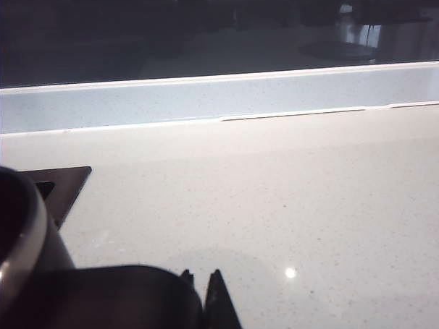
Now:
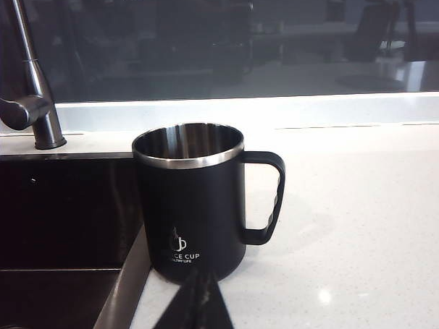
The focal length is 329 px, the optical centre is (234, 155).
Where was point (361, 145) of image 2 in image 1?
[345, 144]
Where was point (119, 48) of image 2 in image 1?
out of view
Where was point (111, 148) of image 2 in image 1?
out of view
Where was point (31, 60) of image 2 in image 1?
out of view
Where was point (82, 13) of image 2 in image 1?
out of view
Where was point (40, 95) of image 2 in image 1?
out of view
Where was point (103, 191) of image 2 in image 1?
out of view
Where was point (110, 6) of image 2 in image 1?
out of view
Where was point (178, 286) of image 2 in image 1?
out of view
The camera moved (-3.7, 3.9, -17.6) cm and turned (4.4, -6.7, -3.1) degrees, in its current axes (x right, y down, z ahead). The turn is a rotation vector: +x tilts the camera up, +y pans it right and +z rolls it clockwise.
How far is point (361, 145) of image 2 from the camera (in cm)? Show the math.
Same point in image 1: (345, 144)
Lens distortion: small
Without the rotation = (345, 144) rotated by (-4.4, 6.7, 3.1) degrees = (390, 177)
Disparity in y = 177 - 145 = 32 px
Pixels from centre = 177 - 155 = 22 px
Depth = (focal length · move down - pixels from centre · move ahead) / disparity = (329 · 3.9 - 22 · (-17.6)) / 32 = (1283.1 - (-387.2)) / 32 = 1670.3 / 32 = 52.2 cm
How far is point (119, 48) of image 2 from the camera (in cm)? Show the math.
Same point in image 1: out of view, so can't triangulate
Estimated depth ≈ 57.7 cm
